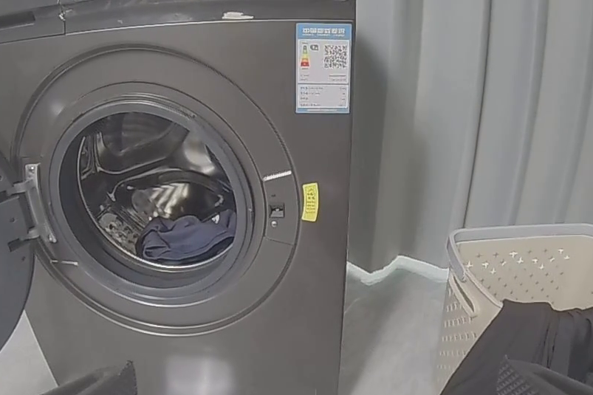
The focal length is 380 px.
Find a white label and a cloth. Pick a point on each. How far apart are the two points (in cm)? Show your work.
White label: at (321, 43), depth ≈ 45.0 cm
Cloth: at (577, 342), depth ≈ 46.6 cm
Offset across the image ≈ 55.7 cm
Depth offset = 46.6 − 45.0 = 1.6 cm
Total distance = √(offset across the image² + depth offset²) = √(55.7² + 1.6²) = 55.7 cm
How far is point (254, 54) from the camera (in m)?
0.454
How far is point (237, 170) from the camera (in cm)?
51.0
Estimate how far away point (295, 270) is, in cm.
55.6
